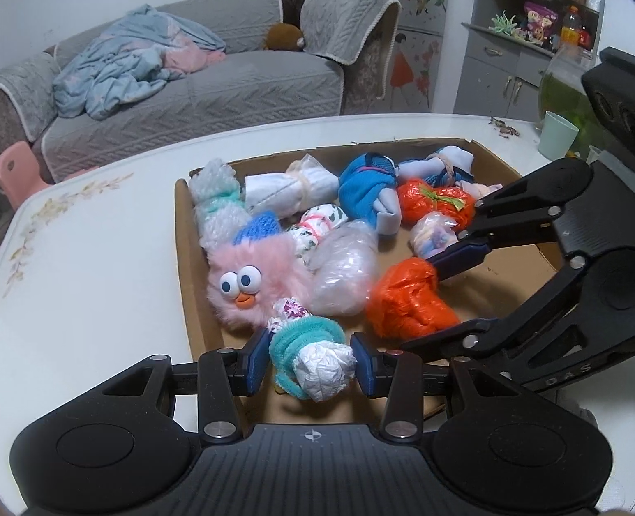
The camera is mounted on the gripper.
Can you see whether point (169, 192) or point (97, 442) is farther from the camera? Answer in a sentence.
Point (169, 192) is the more distant one.

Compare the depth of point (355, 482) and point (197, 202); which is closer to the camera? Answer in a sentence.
I'd say point (355, 482).

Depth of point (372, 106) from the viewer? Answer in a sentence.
Its depth is about 123.6 centimetres.

